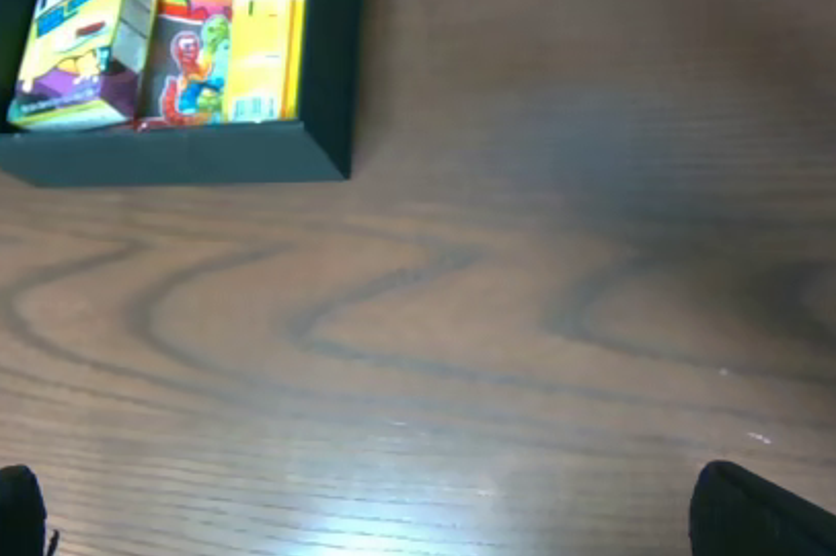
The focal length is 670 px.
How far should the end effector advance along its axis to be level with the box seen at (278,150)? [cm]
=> 26.2
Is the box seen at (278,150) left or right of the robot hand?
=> left
